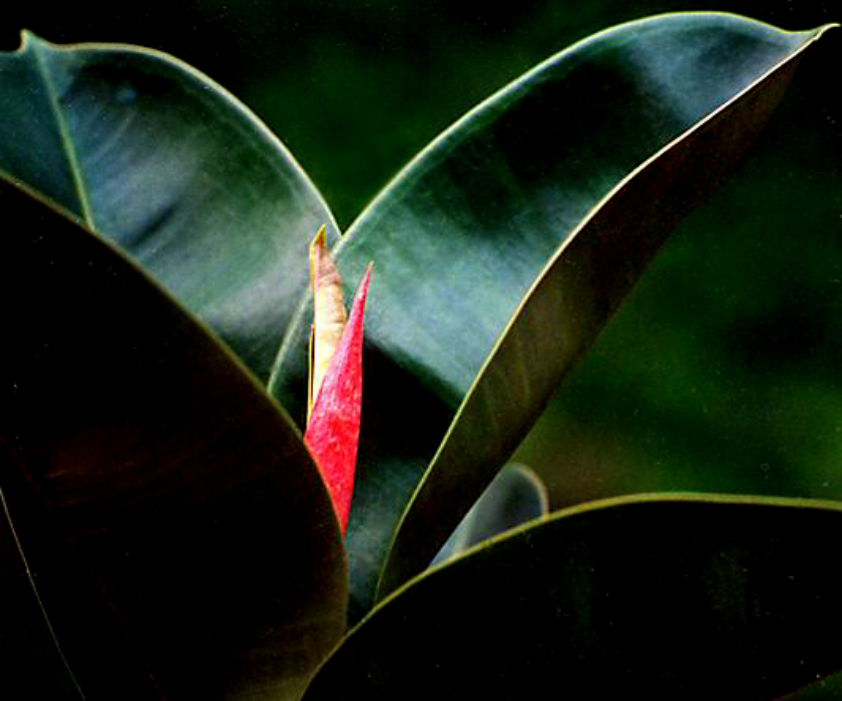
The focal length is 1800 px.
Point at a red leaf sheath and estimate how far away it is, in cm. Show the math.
Pixel: (342, 409)
Opposite edges: (342, 529), (370, 267)
Size in pixels = √((370 − 342)² + (529 − 267)²) = 263 px
Actual size ≈ 6.6 cm
Depth = focal length × actual size ÷ size in pixels = 1800 × 6.6 ÷ 263 = 45.2 cm
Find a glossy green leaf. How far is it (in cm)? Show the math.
Pixel: (522, 231)
Opposite edges: (351, 577), (706, 18)
Size in pixels = √((706 − 351)² + (577 − 18)²) = 662 px
Actual size ≈ 18.7 cm
Depth = focal length × actual size ÷ size in pixels = 1800 × 18.7 ÷ 662 = 50.8 cm
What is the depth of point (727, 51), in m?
0.499
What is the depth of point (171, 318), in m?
0.364
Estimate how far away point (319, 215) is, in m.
0.536
